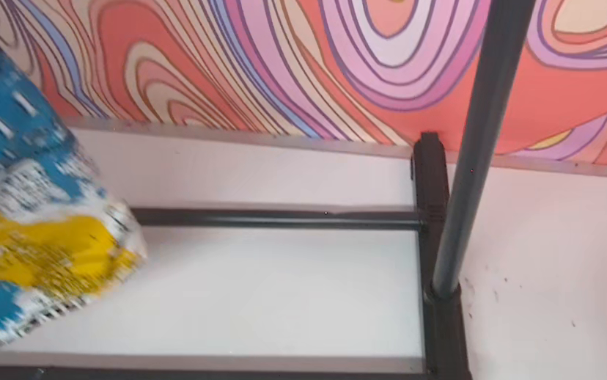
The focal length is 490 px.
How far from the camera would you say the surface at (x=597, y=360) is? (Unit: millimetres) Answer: 420 mm
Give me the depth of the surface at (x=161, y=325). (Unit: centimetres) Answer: 49.4 cm
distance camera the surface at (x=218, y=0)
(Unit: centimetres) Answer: 54.1 cm
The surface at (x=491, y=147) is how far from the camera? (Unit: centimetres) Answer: 29.7 cm
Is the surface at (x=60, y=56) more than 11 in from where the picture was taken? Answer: yes
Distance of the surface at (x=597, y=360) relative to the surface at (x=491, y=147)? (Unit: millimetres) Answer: 257 mm
